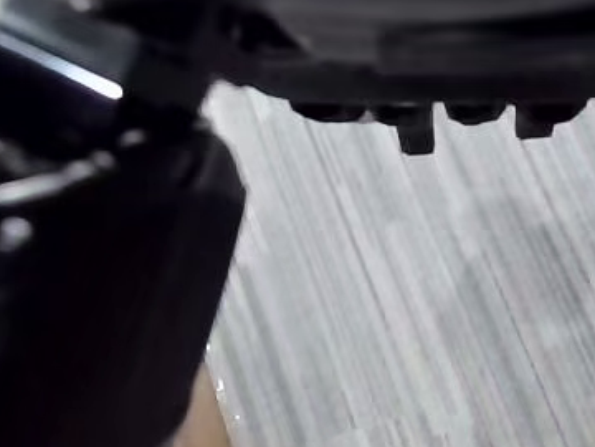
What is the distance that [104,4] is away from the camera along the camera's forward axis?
2.10 inches

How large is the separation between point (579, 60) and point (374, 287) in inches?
27.35

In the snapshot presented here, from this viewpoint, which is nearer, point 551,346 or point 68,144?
point 68,144

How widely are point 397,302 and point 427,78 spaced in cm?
67.9

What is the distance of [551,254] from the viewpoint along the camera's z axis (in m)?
0.59

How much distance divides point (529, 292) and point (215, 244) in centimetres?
63.0

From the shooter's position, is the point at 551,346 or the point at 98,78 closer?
the point at 98,78

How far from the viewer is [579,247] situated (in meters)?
0.56

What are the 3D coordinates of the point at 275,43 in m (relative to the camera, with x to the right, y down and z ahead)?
(-0.002, -0.021, 0.059)

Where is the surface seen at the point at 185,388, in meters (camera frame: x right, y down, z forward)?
(-0.014, 0.022, 0.070)

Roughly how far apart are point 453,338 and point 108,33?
0.69m

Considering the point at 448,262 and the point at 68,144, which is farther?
the point at 448,262

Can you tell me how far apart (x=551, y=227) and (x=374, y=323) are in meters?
0.29

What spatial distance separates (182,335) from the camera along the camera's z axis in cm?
6.3

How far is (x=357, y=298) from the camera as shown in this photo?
2.464 feet

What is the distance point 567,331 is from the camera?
1.900ft

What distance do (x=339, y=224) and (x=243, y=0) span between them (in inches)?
28.06

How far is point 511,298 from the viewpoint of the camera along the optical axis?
62.1 cm

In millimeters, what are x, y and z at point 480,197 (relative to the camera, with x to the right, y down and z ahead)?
(244, -33, 639)

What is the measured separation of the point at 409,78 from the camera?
6.5cm

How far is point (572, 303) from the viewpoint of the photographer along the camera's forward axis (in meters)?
0.57
